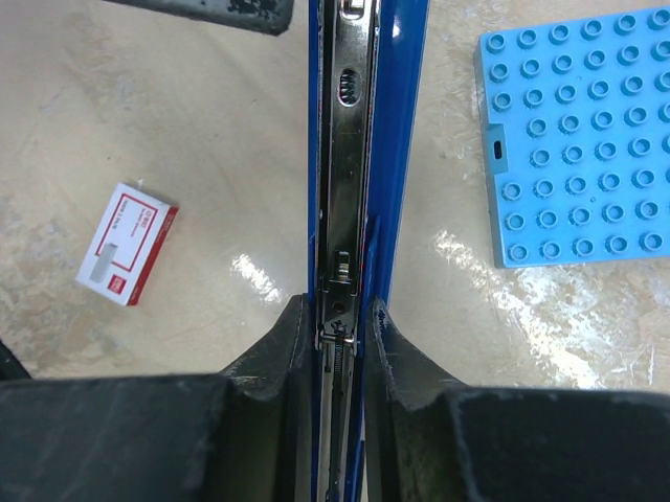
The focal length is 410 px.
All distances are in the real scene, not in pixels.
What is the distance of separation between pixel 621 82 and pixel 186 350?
0.28m

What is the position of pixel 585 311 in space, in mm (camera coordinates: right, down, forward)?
(133, 29, 224)

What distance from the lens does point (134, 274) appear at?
0.25 metres

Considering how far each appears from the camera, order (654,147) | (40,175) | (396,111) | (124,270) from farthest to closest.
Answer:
(40,175), (124,270), (654,147), (396,111)

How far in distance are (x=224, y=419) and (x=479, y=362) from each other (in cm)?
21.6

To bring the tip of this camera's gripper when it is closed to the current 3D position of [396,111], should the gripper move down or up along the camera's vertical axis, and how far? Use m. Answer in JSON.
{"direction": "up", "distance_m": 0.067}

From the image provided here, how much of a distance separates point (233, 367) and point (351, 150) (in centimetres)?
6.6

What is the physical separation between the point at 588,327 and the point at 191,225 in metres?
0.24

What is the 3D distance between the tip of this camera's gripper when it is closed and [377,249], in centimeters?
2.5

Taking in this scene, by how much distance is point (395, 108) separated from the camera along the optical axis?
0.454 feet

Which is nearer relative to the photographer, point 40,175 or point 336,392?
point 336,392

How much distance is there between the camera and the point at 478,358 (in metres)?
0.23

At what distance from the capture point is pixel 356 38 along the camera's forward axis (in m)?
0.10

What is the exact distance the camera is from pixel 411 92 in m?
0.14

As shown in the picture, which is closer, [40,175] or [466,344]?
[466,344]

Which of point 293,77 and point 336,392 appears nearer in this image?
point 336,392

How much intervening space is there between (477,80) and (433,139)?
40 millimetres

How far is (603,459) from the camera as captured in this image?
0.03 meters

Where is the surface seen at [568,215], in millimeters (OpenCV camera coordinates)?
(115, -21, 208)

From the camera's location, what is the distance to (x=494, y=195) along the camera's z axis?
0.22m

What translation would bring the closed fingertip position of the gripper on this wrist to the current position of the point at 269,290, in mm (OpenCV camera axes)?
(-43, 2, 99)

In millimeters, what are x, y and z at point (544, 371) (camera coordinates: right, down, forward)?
(111, 63, 226)

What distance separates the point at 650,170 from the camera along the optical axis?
20.1 cm

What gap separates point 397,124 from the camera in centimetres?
14.0

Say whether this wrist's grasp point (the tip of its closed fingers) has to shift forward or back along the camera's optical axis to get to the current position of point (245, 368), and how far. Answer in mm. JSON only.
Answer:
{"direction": "back", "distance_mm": 66}

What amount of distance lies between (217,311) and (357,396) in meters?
0.14

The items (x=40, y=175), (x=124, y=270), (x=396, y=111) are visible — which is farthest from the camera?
(x=40, y=175)
